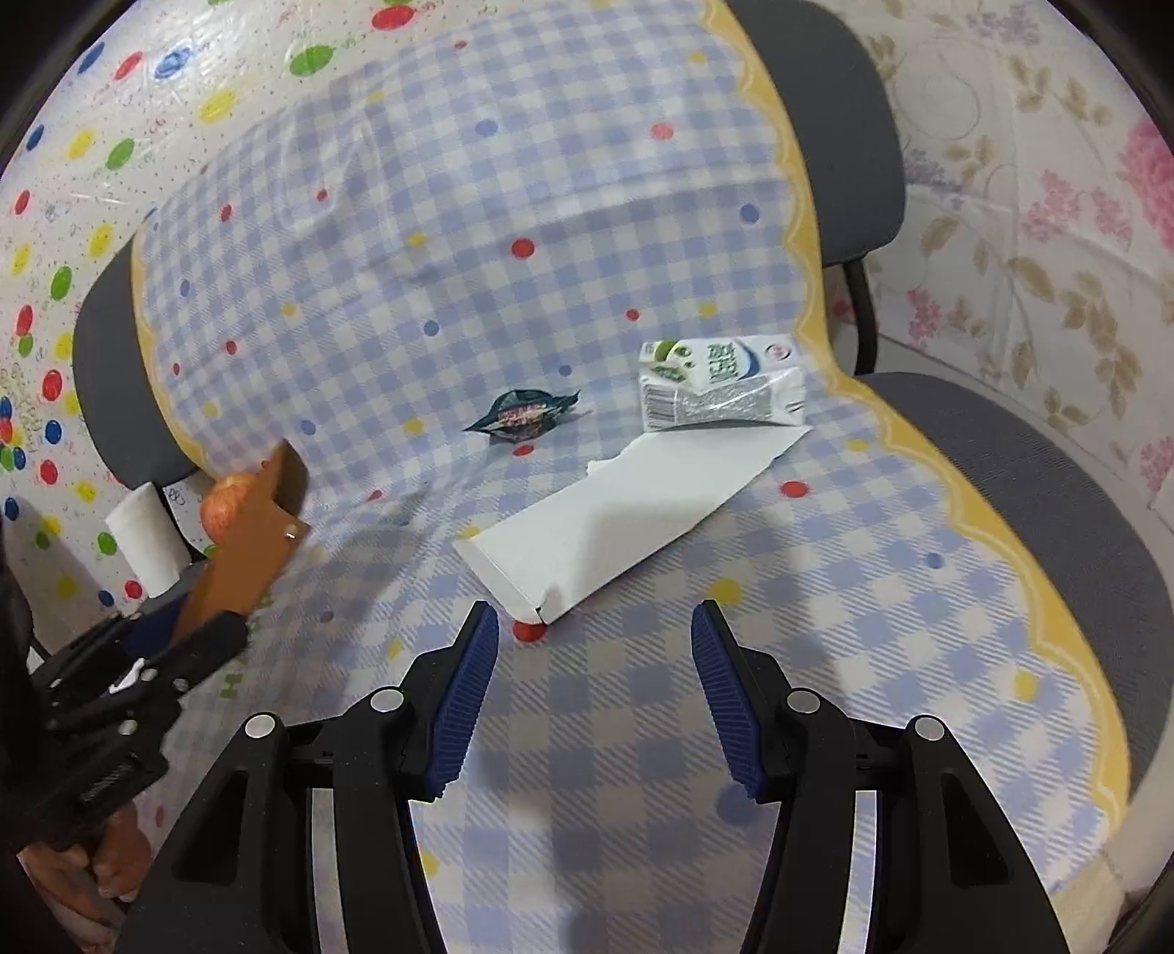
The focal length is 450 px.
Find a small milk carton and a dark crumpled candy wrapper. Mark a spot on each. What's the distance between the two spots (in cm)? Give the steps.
Small milk carton: at (720, 382), depth ~ 26.6 cm
Dark crumpled candy wrapper: at (525, 415), depth ~ 29.4 cm
Gap across the image ~ 12.4 cm
Depth gap = 29.4 - 26.6 = 2.8 cm
Distance = sqrt(gap across the image**2 + depth gap**2) = sqrt(12.4**2 + 2.8**2) = 12.7 cm
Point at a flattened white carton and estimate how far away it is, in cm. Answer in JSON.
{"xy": [632, 514], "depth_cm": 23.3}
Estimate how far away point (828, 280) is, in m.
0.321
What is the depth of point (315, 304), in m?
0.261
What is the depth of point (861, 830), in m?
0.094
